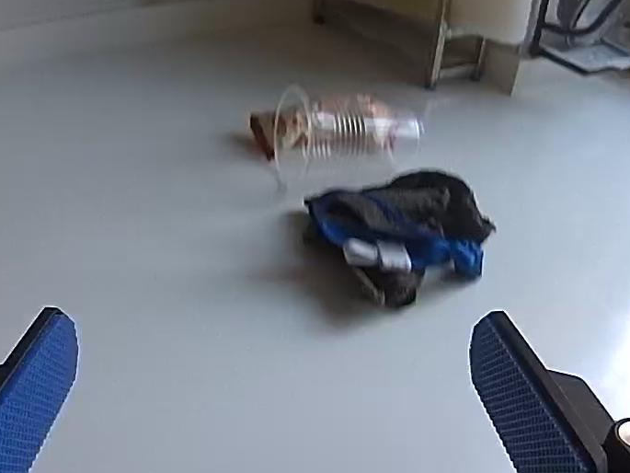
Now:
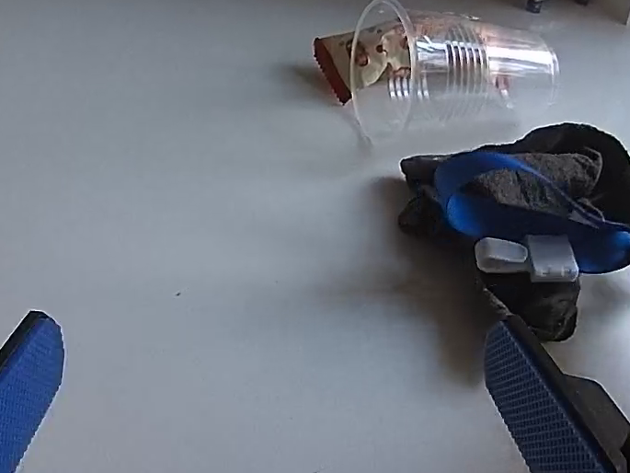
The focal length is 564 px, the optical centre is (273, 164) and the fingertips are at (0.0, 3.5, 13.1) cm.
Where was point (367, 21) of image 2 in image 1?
[285, 102]
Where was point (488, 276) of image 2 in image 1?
[359, 270]
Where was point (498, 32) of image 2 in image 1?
[385, 108]
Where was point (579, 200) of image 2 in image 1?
[427, 219]
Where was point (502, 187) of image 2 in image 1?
[369, 213]
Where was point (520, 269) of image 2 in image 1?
[374, 262]
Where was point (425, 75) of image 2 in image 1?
[328, 140]
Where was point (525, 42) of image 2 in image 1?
[402, 115]
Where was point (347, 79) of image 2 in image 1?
[272, 144]
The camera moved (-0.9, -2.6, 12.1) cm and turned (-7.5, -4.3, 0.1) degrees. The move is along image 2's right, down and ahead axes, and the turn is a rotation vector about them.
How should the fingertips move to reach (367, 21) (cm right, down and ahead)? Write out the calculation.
Same point in image 1: (285, 102)
Lens distortion: too large to triangulate
Depth by eye ≈ 29.8 cm
Right of the camera ≈ 5.1 cm
Down from the camera ≈ -7.8 cm
Offset = (right, down, depth) - fingertips = (5.1, -7.8, 29.8) - (0.0, 3.5, 13.1) = (5.1, -11.3, 16.7) cm
If I closed now, would that point be between the fingertips? no
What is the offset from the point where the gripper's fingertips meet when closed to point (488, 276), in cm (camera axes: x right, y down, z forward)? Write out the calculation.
Same point in image 1: (359, 270)
Lens distortion: too large to triangulate
Depth by eye ≈ 18.5 cm
Right of the camera ≈ 7.5 cm
Down from the camera ≈ 3.9 cm
Offset = (right, down, depth) - fingertips = (7.5, 3.9, 18.5) - (0.0, 3.5, 13.1) = (7.5, 0.4, 5.4) cm
If I closed now, would that point be between the fingertips? no
